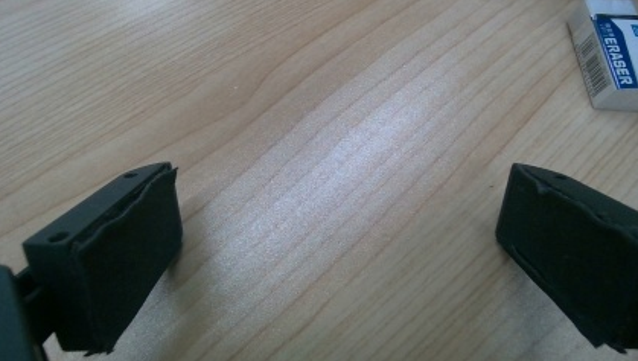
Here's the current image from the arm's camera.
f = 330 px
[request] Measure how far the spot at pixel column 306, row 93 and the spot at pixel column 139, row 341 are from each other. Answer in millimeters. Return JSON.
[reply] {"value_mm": 90}
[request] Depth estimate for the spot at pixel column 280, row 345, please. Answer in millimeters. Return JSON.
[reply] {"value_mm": 86}
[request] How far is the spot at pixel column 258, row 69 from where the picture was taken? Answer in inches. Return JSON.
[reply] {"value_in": 4.7}
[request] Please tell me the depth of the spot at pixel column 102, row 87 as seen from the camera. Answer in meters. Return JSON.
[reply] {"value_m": 0.116}
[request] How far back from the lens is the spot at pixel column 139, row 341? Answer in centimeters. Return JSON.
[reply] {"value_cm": 8.6}
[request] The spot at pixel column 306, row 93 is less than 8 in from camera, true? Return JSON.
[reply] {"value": true}
